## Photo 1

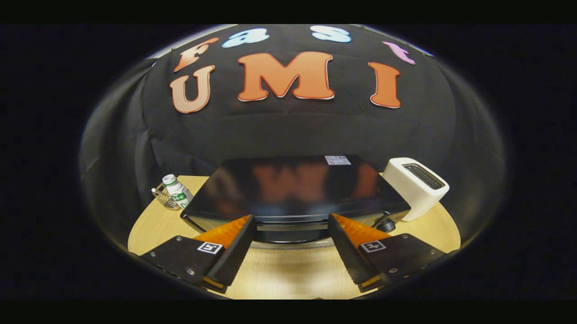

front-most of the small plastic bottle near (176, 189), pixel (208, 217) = Pixel (208, 217).
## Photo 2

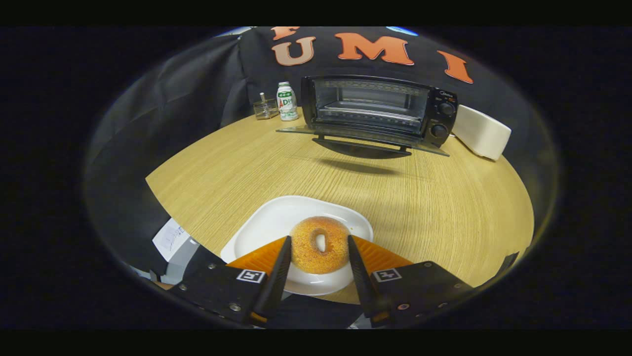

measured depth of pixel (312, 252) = 0.126 meters.
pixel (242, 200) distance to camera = 0.238 meters.
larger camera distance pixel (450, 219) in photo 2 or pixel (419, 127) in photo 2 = Pixel (419, 127) in photo 2.
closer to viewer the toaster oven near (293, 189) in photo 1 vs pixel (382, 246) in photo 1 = Pixel (382, 246) in photo 1.
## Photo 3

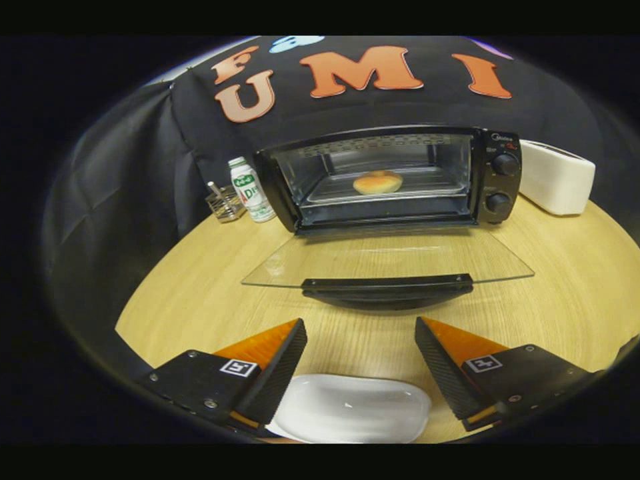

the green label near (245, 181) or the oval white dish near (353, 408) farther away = The green label.
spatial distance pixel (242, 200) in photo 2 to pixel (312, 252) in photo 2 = 0.167 meters.
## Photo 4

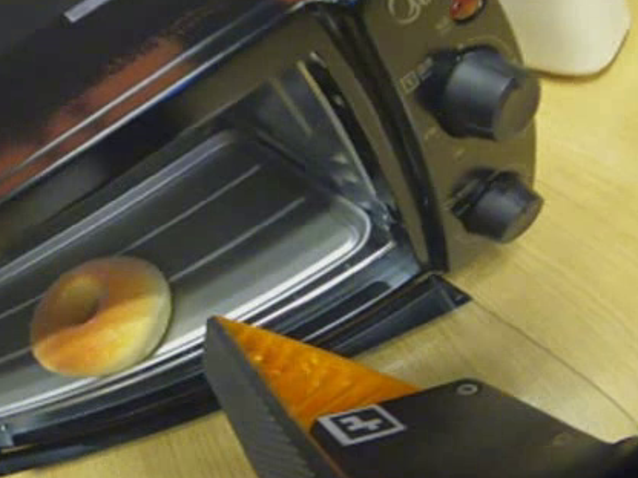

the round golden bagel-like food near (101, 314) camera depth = 0.205 meters.
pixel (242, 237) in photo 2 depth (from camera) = 0.171 meters.
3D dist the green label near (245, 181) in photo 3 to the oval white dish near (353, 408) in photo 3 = 0.486 meters.
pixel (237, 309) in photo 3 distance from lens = 0.289 meters.
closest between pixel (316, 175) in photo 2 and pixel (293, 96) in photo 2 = Pixel (316, 175) in photo 2.
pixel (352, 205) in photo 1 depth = 0.193 meters.
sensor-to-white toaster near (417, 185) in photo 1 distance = 0.258 meters.
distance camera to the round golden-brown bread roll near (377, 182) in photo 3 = 0.303 meters.
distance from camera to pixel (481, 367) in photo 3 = 0.055 meters.
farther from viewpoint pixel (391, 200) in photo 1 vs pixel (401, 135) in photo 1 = Pixel (401, 135) in photo 1.
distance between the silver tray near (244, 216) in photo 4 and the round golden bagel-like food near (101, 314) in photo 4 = 0.087 meters.
